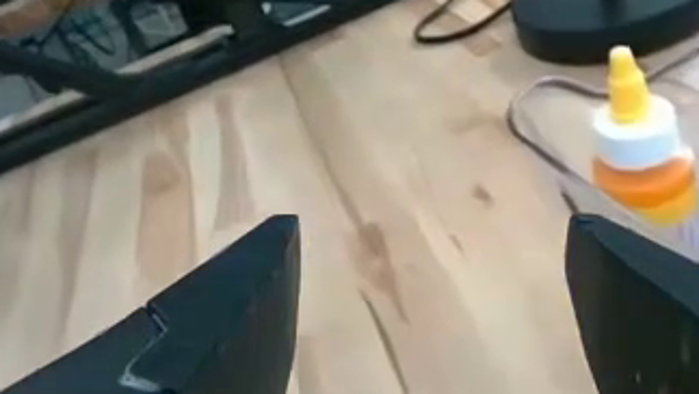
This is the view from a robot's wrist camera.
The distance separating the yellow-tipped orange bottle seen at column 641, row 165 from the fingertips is 151 millimeters.
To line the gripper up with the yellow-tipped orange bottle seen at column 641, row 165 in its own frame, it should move 77 millimeters right and 39 millimeters down.
